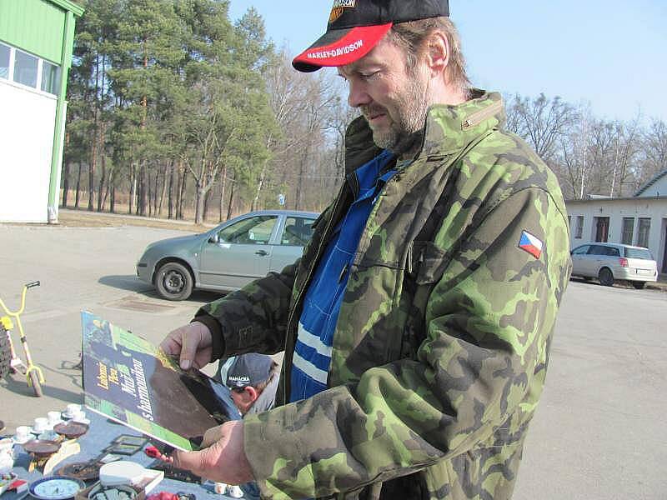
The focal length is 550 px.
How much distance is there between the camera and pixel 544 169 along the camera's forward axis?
1.29m

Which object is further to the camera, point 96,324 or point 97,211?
point 97,211

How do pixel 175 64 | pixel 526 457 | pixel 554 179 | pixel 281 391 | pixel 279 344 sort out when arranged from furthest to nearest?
1. pixel 175 64
2. pixel 526 457
3. pixel 279 344
4. pixel 281 391
5. pixel 554 179

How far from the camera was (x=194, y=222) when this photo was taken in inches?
1725

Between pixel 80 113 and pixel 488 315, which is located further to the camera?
pixel 80 113

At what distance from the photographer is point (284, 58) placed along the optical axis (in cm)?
4709

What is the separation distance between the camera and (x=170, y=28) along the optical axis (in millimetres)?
36844

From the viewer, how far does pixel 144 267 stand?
397 inches

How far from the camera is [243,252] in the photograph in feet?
31.4

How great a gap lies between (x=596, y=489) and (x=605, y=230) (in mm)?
33825

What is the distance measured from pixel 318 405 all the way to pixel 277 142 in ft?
153

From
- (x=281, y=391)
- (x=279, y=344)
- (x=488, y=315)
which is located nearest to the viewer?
(x=488, y=315)

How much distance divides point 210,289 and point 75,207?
39.9 meters

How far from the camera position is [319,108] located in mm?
50281

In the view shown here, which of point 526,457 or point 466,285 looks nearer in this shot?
point 466,285

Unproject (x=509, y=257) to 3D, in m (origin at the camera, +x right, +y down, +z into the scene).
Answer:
(0.36, 0.02, 1.13)

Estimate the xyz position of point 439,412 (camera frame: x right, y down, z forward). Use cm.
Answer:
(21, 32, 109)

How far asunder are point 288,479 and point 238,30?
43.0 meters

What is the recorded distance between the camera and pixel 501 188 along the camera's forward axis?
47.5 inches

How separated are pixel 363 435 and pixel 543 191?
2.13ft

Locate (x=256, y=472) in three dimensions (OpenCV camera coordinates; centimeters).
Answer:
(-16, 45, 113)

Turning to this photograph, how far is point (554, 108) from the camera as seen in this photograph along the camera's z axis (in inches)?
2228

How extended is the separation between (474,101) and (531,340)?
623 mm
